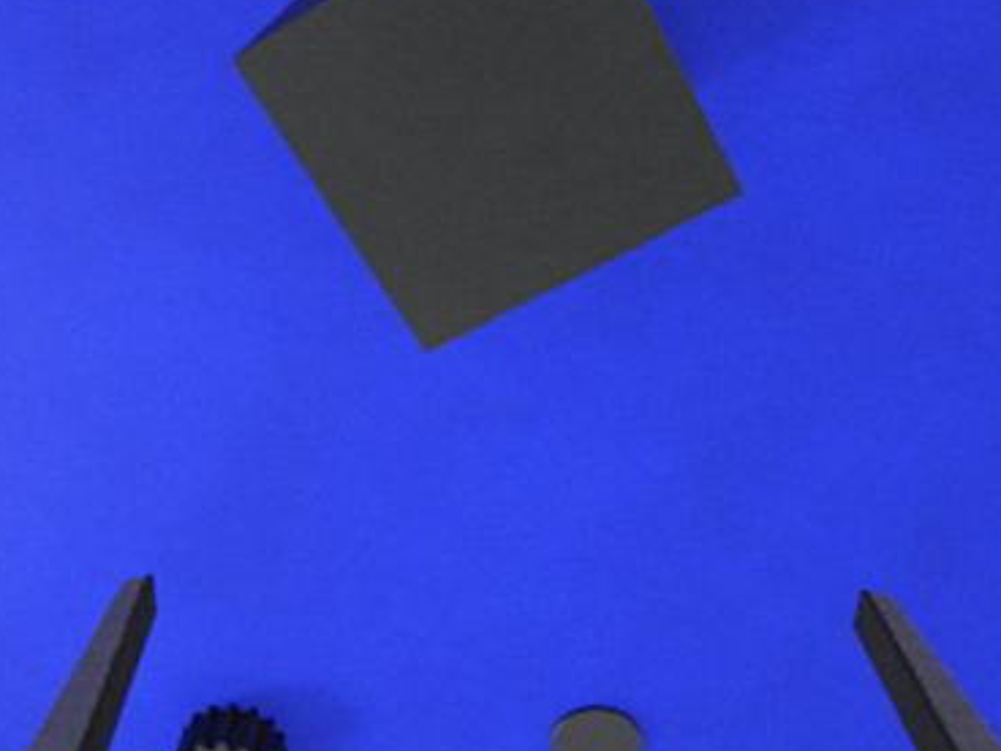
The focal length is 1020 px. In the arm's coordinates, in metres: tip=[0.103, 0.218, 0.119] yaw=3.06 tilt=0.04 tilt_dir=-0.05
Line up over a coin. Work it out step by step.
Coin: at (597, 741)
Where the gripper would land: (495, 304)
Error right in the picture ≈ 0.028 m
Error up in the picture ≈ -0.114 m
Picture right, in the arm's axes = (cos(yaw), sin(yaw)) = (cos(3.06), sin(3.06)) = (-0.997, 0.082)
Picture up, in the arm's axes = (-sin(yaw), cos(yaw)) = (-0.082, -0.997)
Move = error right · picture right + error up · picture up = 0.028 · (-0.997, 0.082) + (-0.114) · (-0.082, -0.997) = (-0.019, 0.116) m
Goal = tip + move = (0.103, 0.218) + (-0.019, 0.116) = (0.084, 0.334) m
Distance to move = √((-0.019)² + 0.116²) = 0.118 m
Lined up to begin with (within 0.02 m)? 0.118 ≥ 0.02, so no
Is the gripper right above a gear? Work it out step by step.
Gear: at (229, 746)
Where the gripper would land: (495, 304)
Error right in the picture ≈ -0.058 m
Error up in the picture ≈ -0.112 m
Picture right, in the arm's axes = (cos(yaw), sin(yaw)) = (cos(3.06), sin(3.06)) = (-0.997, 0.082)
Picture up, in the arm's axes = (-sin(yaw), cos(yaw)) = (-0.082, -0.997)
Move = error right · picture right + error up · picture up = -0.058 · (-0.997, 0.082) + (-0.112) · (-0.082, -0.997) = (0.067, 0.107) m
Goal = tip + move = (0.103, 0.218) + (0.067, 0.107) = (0.170, 0.325) m
Distance to move = √(0.067² + 0.107²) = 0.126 m
Lined up (within 0.02 m)? 0.126 ≥ 0.02, so no
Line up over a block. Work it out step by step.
Block: at (490, 102)
Where the gripper would land: (495, 304)
Error right in the picture ≈ -0.003 m
Error up in the picture ≈ 0.054 m
Picture right, in the arm's axes = (cos(yaw), sin(yaw)) = (cos(3.06), sin(3.06)) = (-0.997, 0.082)
Picture up, in the arm's axes = (-sin(yaw), cos(yaw)) = (-0.082, -0.997)
Move = error right · picture right + error up · picture up = -0.003 · (-0.997, 0.082) + 0.054 · (-0.082, -0.997) = (-0.001, -0.054) m
Goal = tip + move = (0.103, 0.218) + (-0.001, -0.054) = (0.102, 0.164) m
Distance to move = √((-0.001)² + (-0.054)²) = 0.054 m
Lined up to begin with (within 0.02 m)? 0.054 ≥ 0.02, so no
